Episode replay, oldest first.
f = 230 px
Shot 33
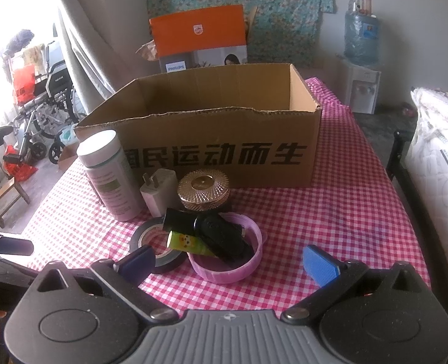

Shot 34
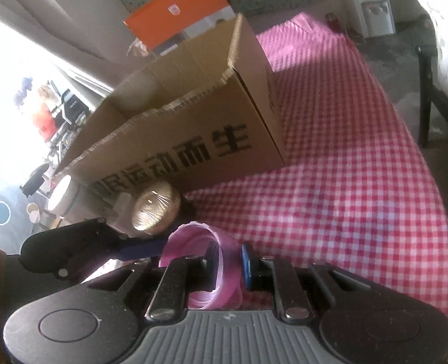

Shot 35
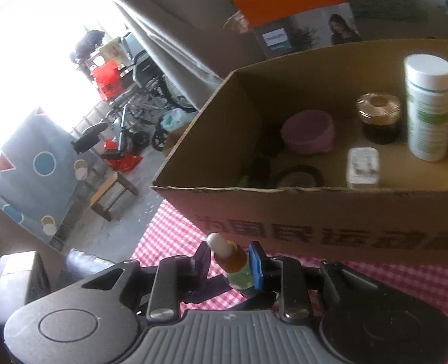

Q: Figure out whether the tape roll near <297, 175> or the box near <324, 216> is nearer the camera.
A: the box
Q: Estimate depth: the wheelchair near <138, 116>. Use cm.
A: approximately 154 cm
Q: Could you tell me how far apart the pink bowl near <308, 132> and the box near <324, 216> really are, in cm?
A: approximately 18 cm
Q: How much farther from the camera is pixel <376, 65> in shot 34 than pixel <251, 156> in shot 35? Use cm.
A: 56 cm
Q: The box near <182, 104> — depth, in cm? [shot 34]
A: approximately 17 cm
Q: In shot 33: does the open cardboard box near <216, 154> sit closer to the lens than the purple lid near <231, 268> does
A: no
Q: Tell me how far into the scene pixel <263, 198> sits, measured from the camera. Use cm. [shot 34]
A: approximately 21 cm
